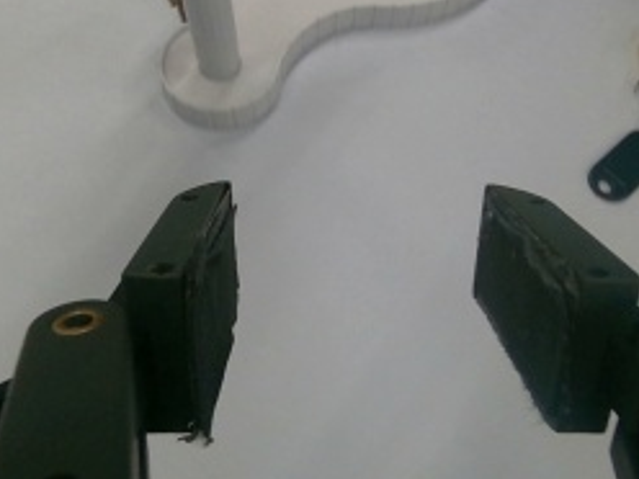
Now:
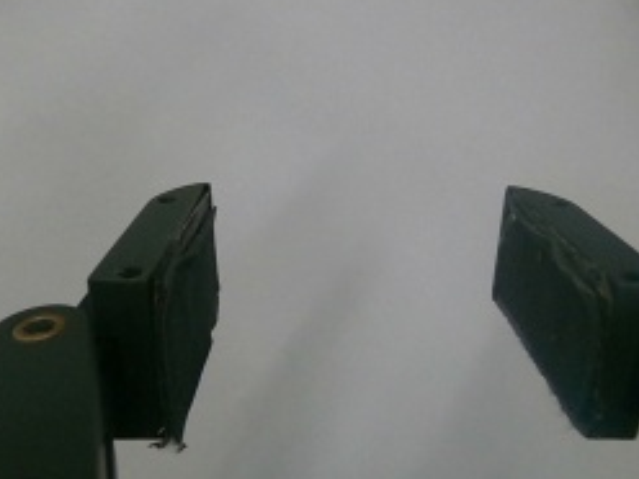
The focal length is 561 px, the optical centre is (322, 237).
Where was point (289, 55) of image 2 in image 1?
[442, 267]
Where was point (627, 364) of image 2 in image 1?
on the gripper
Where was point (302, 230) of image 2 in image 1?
[456, 427]
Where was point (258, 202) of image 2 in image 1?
[421, 401]
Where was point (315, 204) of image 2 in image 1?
[466, 405]
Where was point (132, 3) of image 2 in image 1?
[315, 216]
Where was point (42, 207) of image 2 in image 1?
[252, 398]
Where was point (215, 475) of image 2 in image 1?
out of view
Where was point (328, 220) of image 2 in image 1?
[477, 419]
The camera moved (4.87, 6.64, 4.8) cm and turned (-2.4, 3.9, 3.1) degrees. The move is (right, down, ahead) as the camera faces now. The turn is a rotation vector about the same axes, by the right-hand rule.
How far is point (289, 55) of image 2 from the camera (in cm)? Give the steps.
Match in image 1: (442, 267)
Lens distortion: small
With the camera's turn undone = (442, 267) rotated by (2.4, -3.9, -3.1) degrees = (403, 238)
Shift in y = 238 - 55 = 183 px
Pixels from centre = 238 - 237 = 1 px
Depth = (focal length × move down - pixels from centre × move ahead) / shift = (561 × 6.64 - 1 × 4.8) / 183 = (3725.04 - 4.8) / 183 = 3720.24 / 183 = 20.3 cm
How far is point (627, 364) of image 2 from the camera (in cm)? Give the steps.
Match in image 1: it moves with the camera, so can't triangulate
Estimated depth ≈ 7.9 cm
